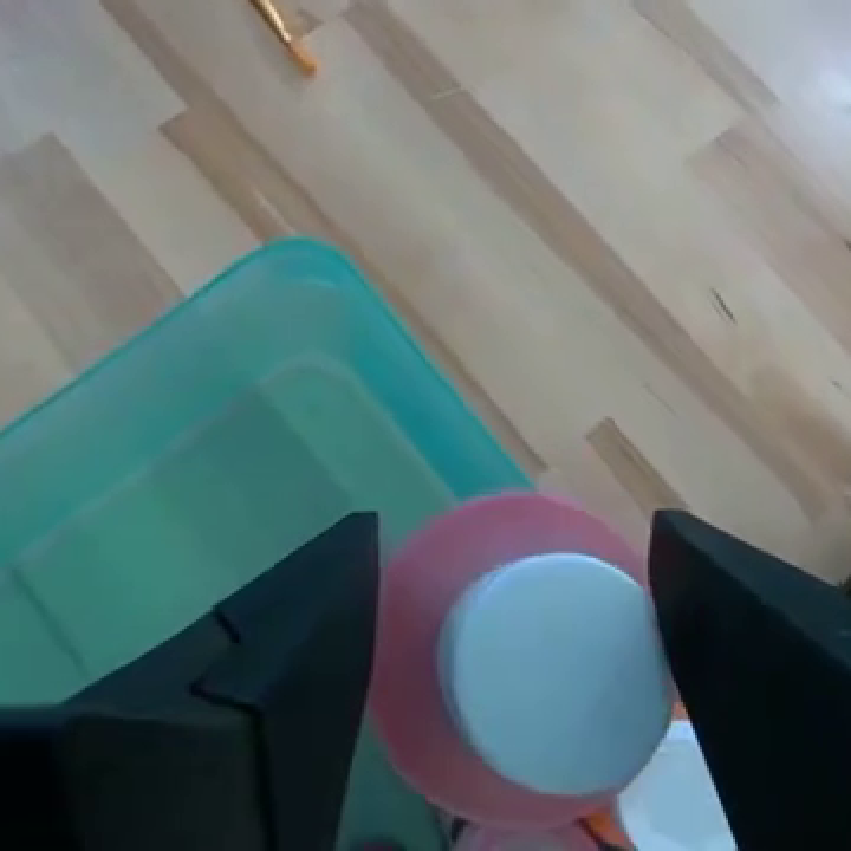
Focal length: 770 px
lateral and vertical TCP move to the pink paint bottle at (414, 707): Left by 1.7 centimetres; down by 1.8 centimetres
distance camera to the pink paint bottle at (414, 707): 10.5 centimetres
